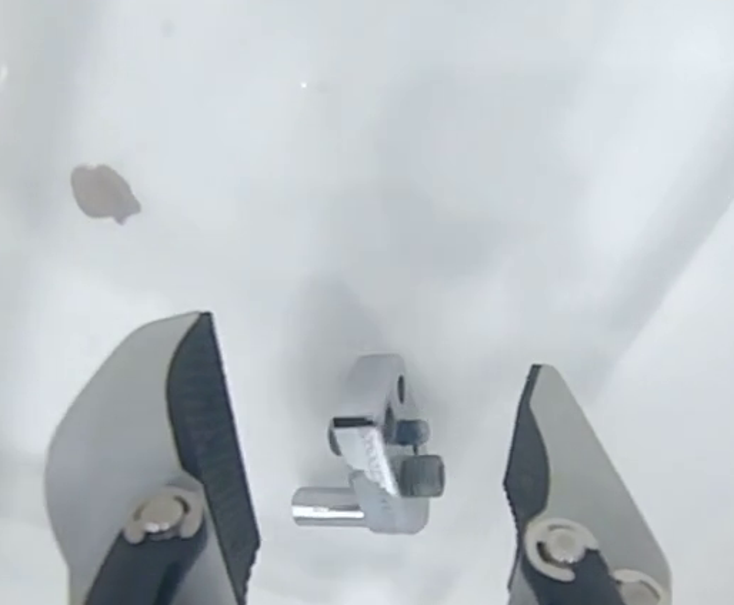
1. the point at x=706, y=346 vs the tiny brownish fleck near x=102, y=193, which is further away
point at x=706, y=346
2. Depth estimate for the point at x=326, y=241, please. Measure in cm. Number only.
14.5
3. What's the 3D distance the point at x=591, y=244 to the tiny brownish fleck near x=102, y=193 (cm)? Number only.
10.2
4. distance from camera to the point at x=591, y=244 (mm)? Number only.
150
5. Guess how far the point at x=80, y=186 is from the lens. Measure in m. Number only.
0.135
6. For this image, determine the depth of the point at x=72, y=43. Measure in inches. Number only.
4.9
